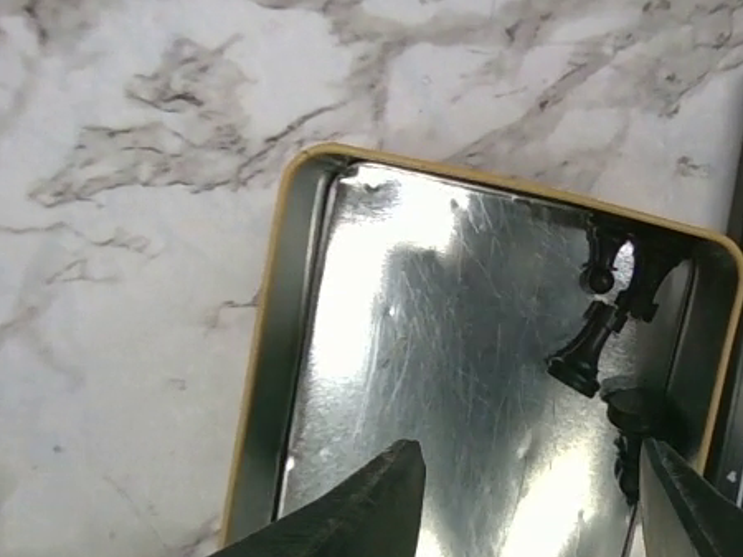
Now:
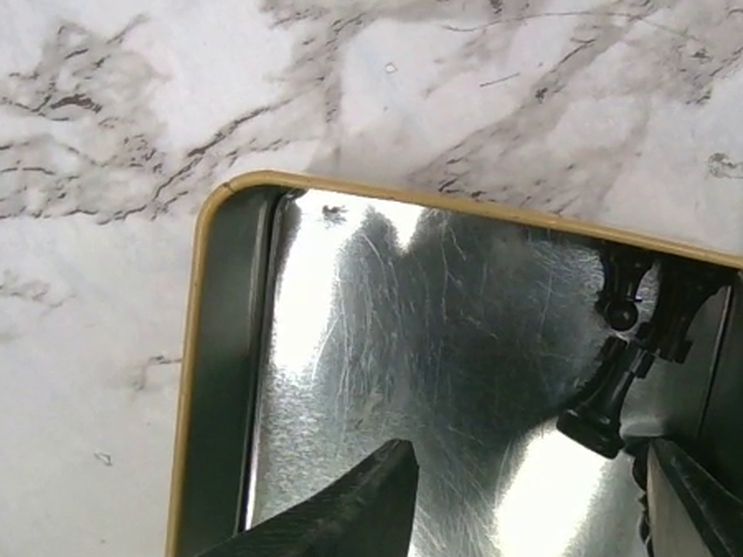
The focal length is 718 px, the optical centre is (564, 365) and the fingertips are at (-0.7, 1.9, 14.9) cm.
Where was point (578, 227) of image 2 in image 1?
[569, 197]
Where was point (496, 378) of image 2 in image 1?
[499, 332]
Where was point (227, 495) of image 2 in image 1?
[279, 411]
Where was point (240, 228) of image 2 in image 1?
[304, 195]
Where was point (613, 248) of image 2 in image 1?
[595, 224]
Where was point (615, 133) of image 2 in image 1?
[601, 137]
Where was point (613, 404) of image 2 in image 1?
[592, 352]
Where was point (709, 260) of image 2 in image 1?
[666, 226]
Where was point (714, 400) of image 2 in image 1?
[677, 361]
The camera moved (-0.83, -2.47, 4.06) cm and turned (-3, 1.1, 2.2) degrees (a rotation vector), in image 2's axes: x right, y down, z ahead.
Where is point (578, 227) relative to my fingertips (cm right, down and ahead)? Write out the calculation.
Match in image 1: (569, 197)
Lens distortion: small
Corrected for the turn = (569, 197) rotated by (3, -1.1, -2.2) degrees = (548, 157)
Shift in y = 157 - 227 = -70 px
Pixels from centre = 157 - 365 = -208 px
Depth = (focal length * move down - pixels from centre * move ahead) / shift = (718 * (-2.47) - (-208) * 4.06) / (-70) = (-1773.46 - (-844.48)) / (-70) = -928.98 / (-70) = 13.3 cm
Right of the camera = (x - centre x) * depth / focal length = (578 - 564) * 13.3 / 718 = 0.3 cm
Down from the camera = (y - centre y) * depth / focal length = (227 - 365) * 13.3 / 718 = -2.6 cm
From the fingertips = (right, down, depth) - fingertips = (0.3, -2.6, 13.3) - (-0.7, 1.9, 14.9) = (1.0, -4.5, -1.6) cm
Is that point where the fingertips would close? no
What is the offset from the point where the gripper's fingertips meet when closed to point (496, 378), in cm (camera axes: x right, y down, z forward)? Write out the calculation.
Match in image 1: (499, 332)
Lens distortion: small
Corrected for the turn = (499, 332) rotated by (3, -1.1, -2.2) degrees = (483, 297)
Shift in y = 297 - 378 = -81 px
Pixels from centre = 297 - 365 = -68 px
Depth = (focal length * move down - pixels from centre * move ahead) / shift = (718 * (-2.47) - (-68) * 4.06) / (-81) = (-1773.46 - (-276.08)) / (-81) = -1497.38 / (-81) = 18.5 cm
Right of the camera = (x - centre x) * depth / focal length = (496 - 564) * 18.5 / 718 = -1.8 cm
Down from the camera = (y - centre y) * depth / focal length = (378 - 365) * 18.5 / 718 = 0.3 cm
From the fingertips = (right, down, depth) - fingertips = (-1.8, 0.3, 18.5) - (-0.7, 1.9, 14.9) = (-1.1, -1.6, 3.6) cm
Is that point where the fingertips would close? no
